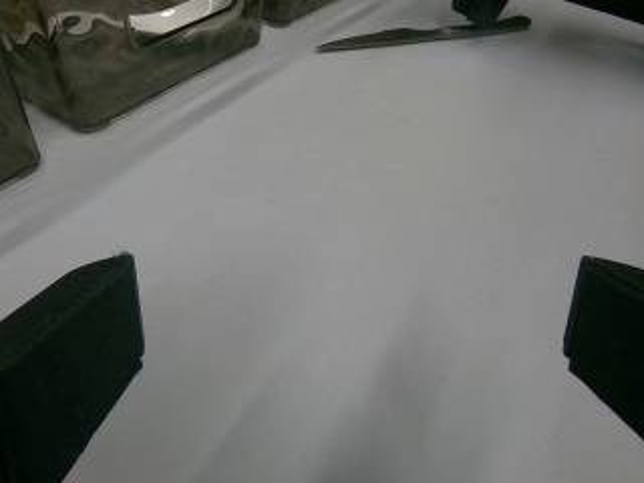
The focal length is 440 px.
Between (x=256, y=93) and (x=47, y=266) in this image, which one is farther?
(x=256, y=93)

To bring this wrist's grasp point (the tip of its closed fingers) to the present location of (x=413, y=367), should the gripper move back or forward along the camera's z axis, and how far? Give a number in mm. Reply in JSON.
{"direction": "forward", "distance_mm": 44}

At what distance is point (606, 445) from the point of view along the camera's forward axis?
0.151m

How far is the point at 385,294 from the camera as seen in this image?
0.178 metres

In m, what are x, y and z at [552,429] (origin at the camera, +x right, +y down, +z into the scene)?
(0.080, 0.065, 0.152)

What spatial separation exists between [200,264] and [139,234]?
0.095 ft

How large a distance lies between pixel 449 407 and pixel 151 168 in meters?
0.163

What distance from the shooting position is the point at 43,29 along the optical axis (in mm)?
172

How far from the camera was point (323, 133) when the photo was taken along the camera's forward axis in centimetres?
24.3

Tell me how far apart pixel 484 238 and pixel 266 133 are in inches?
4.87

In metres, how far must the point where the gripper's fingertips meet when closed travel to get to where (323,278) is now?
0.064

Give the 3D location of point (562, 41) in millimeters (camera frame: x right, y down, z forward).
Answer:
(217, -181, 396)

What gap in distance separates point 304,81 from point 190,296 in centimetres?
17.2

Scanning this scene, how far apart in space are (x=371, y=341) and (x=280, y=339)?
0.110 feet

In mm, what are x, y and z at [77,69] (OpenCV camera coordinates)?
(-107, -75, 188)

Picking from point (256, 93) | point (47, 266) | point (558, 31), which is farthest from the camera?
point (558, 31)

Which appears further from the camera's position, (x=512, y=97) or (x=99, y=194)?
(x=512, y=97)

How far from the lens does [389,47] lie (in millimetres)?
332

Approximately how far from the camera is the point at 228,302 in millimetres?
163

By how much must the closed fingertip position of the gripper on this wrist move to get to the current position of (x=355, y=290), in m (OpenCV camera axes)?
(0.006, 0.012, 0.063)

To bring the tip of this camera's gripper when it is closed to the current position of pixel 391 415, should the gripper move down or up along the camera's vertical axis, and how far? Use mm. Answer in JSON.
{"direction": "down", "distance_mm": 50}

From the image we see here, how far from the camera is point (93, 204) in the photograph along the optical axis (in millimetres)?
183

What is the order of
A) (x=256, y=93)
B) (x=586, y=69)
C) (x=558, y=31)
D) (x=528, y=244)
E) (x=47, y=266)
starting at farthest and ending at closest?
(x=558, y=31) > (x=586, y=69) > (x=256, y=93) > (x=528, y=244) > (x=47, y=266)

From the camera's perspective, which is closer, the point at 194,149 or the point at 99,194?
the point at 99,194

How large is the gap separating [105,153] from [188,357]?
115mm

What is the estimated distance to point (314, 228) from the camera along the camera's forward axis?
0.640 feet

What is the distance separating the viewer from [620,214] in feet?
0.786
